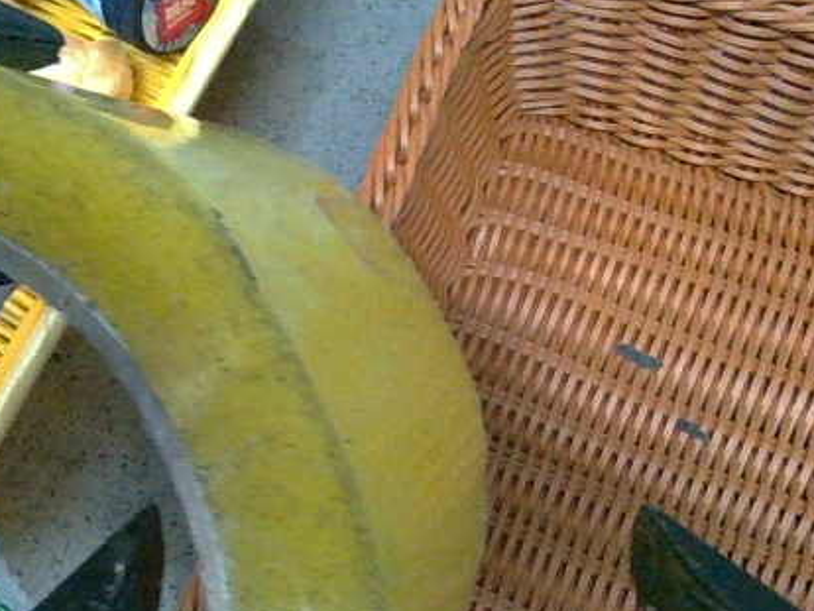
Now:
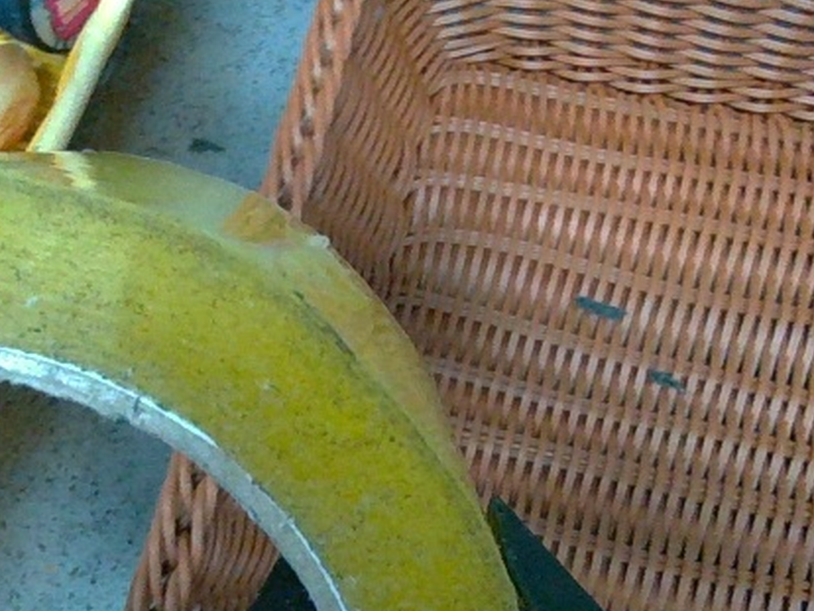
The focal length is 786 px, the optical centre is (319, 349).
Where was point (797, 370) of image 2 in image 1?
[813, 436]
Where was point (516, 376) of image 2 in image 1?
[556, 410]
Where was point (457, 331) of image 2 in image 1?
[505, 362]
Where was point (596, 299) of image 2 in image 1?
[637, 348]
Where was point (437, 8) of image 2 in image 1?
[519, 62]
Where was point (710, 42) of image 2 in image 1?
[764, 126]
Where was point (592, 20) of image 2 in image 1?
[659, 92]
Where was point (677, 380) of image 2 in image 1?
[704, 432]
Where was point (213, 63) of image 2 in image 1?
[296, 83]
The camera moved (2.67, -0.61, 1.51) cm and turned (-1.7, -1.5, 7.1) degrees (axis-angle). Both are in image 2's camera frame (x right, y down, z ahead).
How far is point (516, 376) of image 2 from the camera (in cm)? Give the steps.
In image 1: (556, 410)
Lens distortion: small
With the camera's turn undone = (556, 410) rotated by (1.7, 1.5, -7.1) degrees = (583, 356)
Parallax in x = 583 - 516 = 67 px
Pixels from centre = 583 - 319 = 264 px
Depth = (focal length · move right - pixels from centre · move ahead) / parallax = (786 · 2.67 - 264 · 1.51) / 67 = (2098.62 - 398.64) / 67 = 1699.98 / 67 = 25.4 cm
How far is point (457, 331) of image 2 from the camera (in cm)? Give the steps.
In image 1: (505, 362)
Lens distortion: small
With the camera's turn undone = (505, 362) rotated by (1.7, 1.5, -7.1) degrees = (526, 314)
Parallax in x = 526 - 457 = 69 px
Pixels from centre = 526 - 319 = 207 px
Depth = (focal length · move right - pixels from centre · move ahead) / parallax = (786 · 2.67 - 207 · 1.51) / 69 = (2098.62 - 312.57) / 69 = 1786.05 / 69 = 25.9 cm
